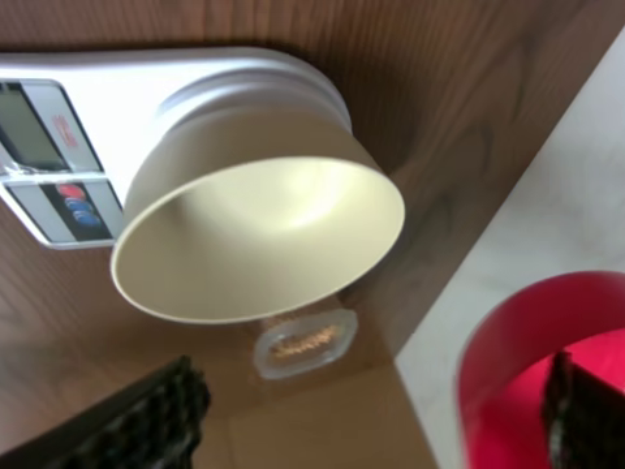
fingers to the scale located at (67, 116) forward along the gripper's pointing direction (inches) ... 6
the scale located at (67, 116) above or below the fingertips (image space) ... above
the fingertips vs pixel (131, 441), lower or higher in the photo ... higher
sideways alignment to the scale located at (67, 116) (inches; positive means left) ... +6
